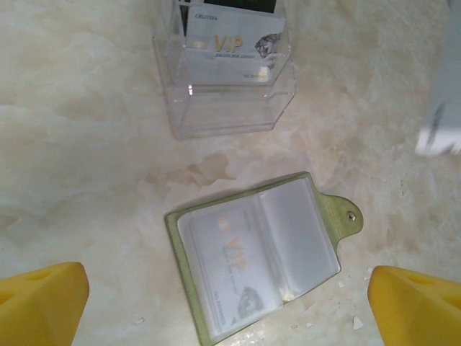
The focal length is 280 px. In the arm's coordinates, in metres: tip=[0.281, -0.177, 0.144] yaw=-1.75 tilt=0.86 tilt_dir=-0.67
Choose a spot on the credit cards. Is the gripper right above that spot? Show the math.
Credit cards: pixel (227, 270)
Going straight down, the gripper lands at: (142, 265)
Offset right in the picture ≈ 0.065 m
Offset up in the picture ≈ -0.005 m
Picture right, in the arm's axes = (cos(yaw), sin(yaw)) = (cos(-1.75), sin(-1.75)) = (-0.178, -0.984)
Picture up, in the arm's axes = (-sin(yaw), cos(yaw)) = (0.984, -0.178)
Move = offset right × picture right + offset up × picture up = 0.065 × (-0.178, -0.984) + (-0.005) × (0.984, -0.178) = (-0.016, -0.063) m
Target = tip + move = (0.281, -0.177) + (-0.016, -0.063) = (0.265, -0.240) m
Length of the move = √((-0.016)² + (-0.063)²) = 0.065 m
Lined up (within 0.02 m)? 0.065 ≥ 0.02, so no
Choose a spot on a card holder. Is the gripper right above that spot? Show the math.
Card holder: pixel (288, 238)
Going straight down, the gripper lands at: (142, 265)
Offset right in the picture ≈ 0.123 m
Offset up in the picture ≈ 0.021 m
Picture right, in the arm's axes = (cos(yaw), sin(yaw)) = (cos(-1.75), sin(-1.75)) = (-0.178, -0.984)
Picture up, in the arm's axes = (-sin(yaw), cos(yaw)) = (0.984, -0.178)
Move = offset right × picture right + offset up × picture up = 0.123 × (-0.178, -0.984) + 0.021 × (0.984, -0.178) = (-0.001, -0.125) m
Target = tip + move = (0.281, -0.177) + (-0.001, -0.125) = (0.280, -0.302) m
Length of the move = √((-0.001)² + (-0.125)²) = 0.125 m
Lined up (within 0.02 m)? 0.125 ≥ 0.02, so no
